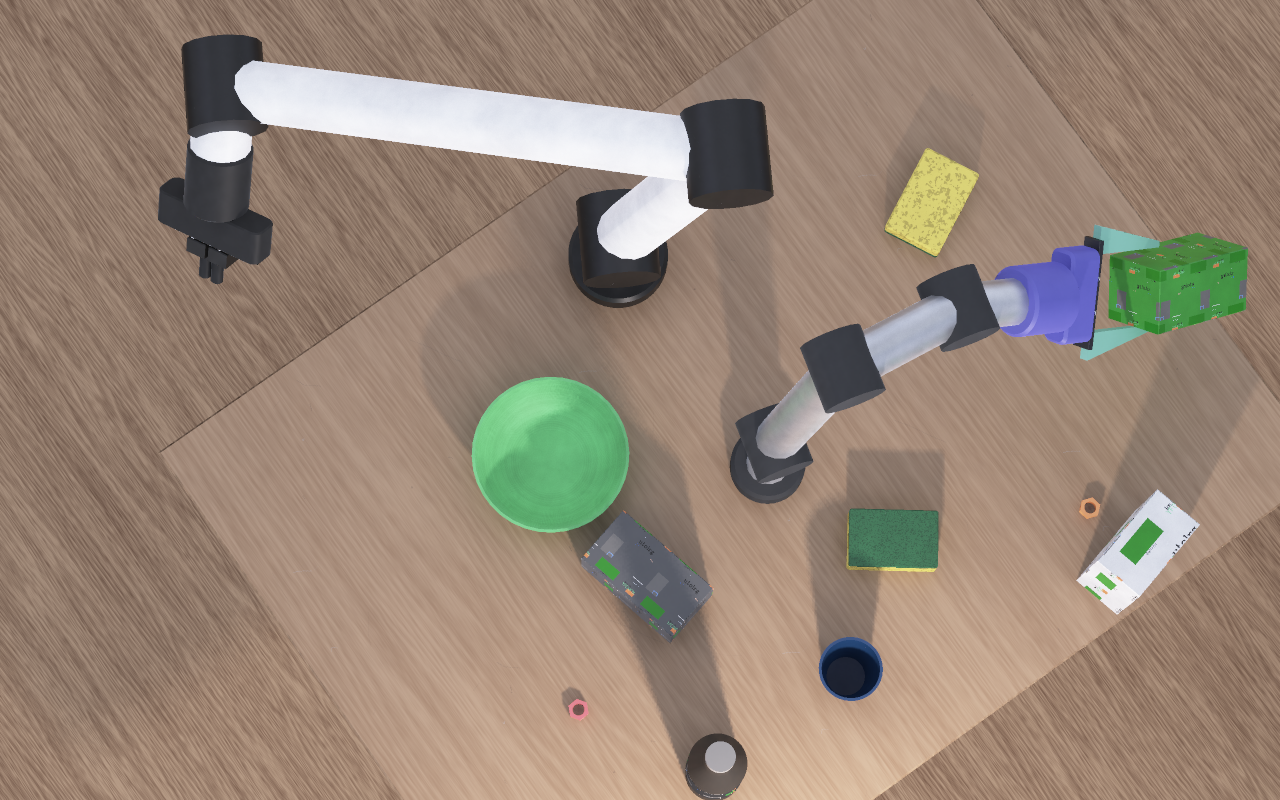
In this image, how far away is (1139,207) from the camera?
4.851m

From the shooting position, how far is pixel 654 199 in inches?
141.83

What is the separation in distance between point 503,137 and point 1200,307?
0.711 meters

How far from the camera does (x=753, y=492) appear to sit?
384.5 cm

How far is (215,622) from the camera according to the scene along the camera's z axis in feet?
15.575

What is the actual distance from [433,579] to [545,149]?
22.03 inches

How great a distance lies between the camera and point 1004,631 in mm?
3858

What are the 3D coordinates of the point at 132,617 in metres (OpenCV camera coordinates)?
(-0.655, 0.281, 4.747)

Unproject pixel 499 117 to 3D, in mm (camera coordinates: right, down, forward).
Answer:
(-135, -272, 3536)

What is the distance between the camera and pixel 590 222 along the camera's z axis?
12.429ft

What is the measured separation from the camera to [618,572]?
3792 millimetres

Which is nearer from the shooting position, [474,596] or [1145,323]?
[1145,323]

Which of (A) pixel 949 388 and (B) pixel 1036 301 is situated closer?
(B) pixel 1036 301

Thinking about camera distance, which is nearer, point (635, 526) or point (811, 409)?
point (811, 409)

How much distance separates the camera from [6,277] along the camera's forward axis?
482.0 centimetres

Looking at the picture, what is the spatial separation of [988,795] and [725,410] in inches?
40.43

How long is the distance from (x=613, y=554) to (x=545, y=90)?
4.004 ft
